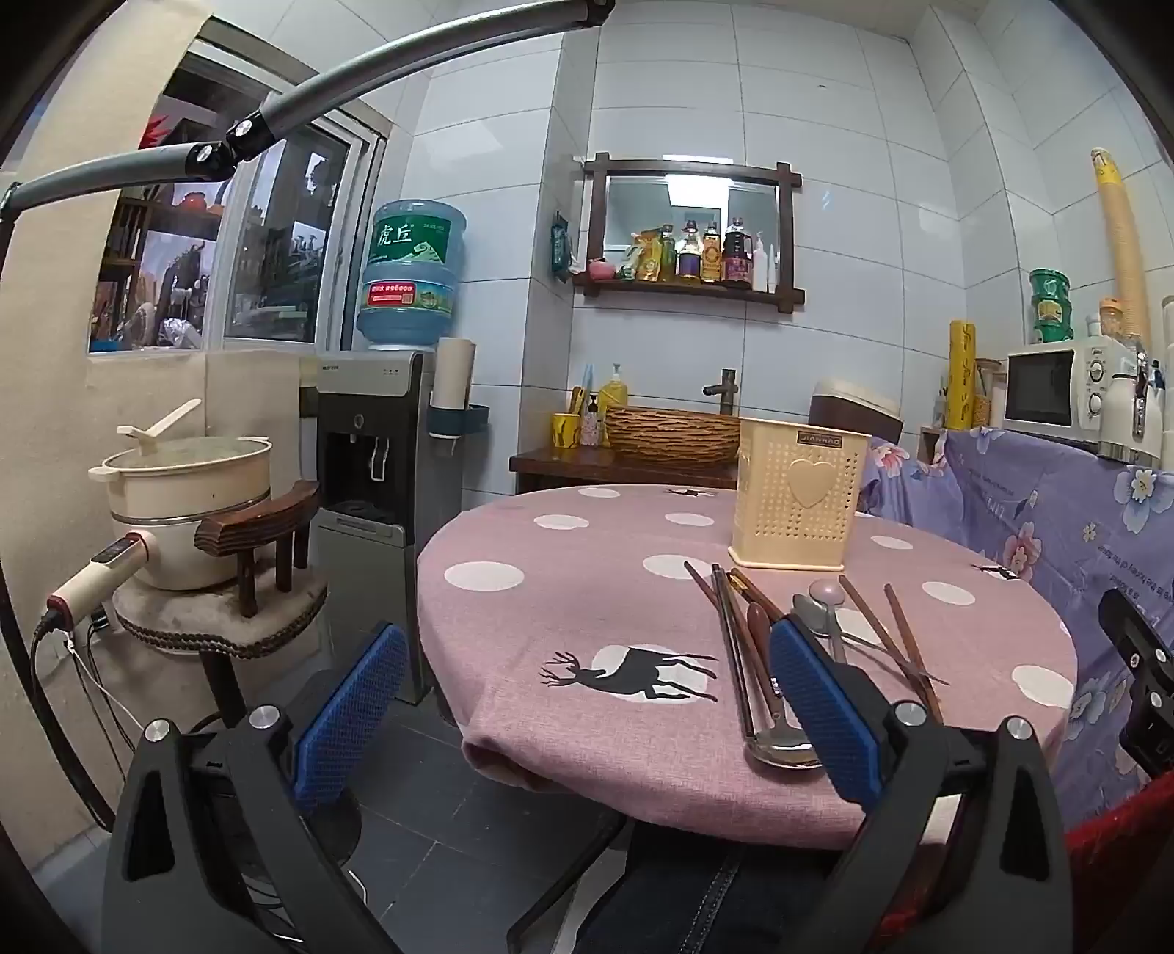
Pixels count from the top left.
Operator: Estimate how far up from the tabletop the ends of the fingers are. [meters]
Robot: 0.098 meters
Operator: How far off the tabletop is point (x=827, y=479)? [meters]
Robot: 0.103 meters
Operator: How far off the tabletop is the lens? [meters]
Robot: 0.159 meters
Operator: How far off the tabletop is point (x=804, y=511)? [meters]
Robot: 0.066 meters
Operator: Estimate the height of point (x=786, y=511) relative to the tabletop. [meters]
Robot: 0.064 meters
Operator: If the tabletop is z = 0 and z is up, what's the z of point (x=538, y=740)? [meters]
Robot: 0.000 meters
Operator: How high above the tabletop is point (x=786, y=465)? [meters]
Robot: 0.113 meters
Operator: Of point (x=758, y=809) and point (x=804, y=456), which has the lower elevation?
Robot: Point (x=758, y=809)
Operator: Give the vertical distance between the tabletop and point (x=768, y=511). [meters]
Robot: 0.062 meters
